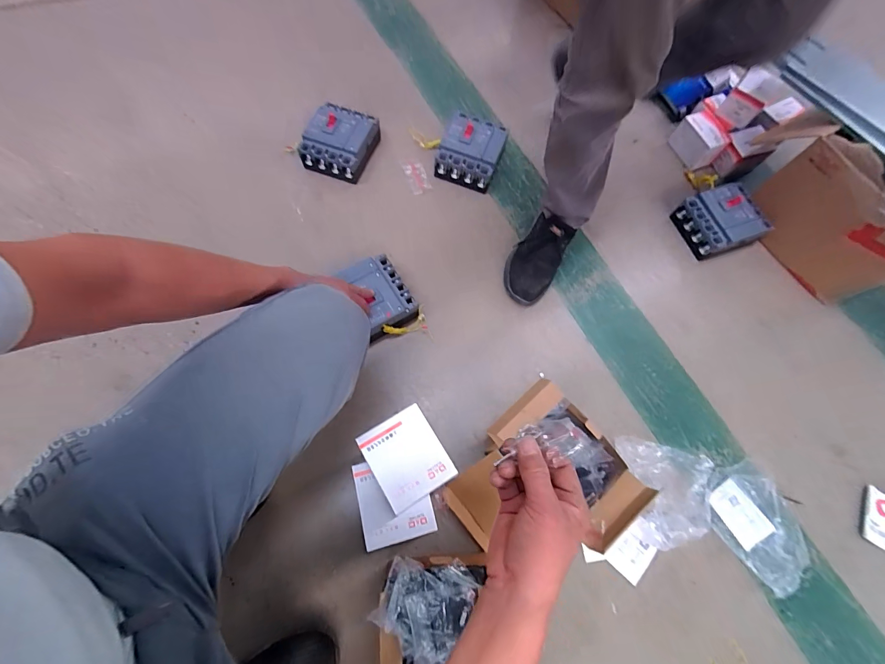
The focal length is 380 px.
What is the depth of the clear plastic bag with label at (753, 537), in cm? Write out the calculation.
Edge pixels: (713, 472), (803, 575)
Actual span ≈ 25.7 cm
Apparent span = √((803 - 713)² + (575 - 472)²) = 137 px
Distance from the camera = focal length × actual span / apparent span = 380 × 25.7 / 137 = 71.3 cm
